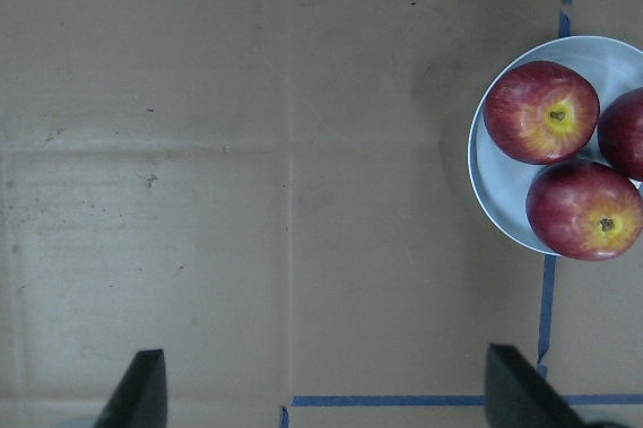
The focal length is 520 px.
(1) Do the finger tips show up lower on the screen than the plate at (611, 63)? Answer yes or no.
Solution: yes
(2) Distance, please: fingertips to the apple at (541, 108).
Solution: 29.7 cm
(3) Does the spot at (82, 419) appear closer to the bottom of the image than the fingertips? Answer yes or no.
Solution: yes
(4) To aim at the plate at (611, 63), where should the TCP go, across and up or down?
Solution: right: 26.1 cm; up: 12.2 cm
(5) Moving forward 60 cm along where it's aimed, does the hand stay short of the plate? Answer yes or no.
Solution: no
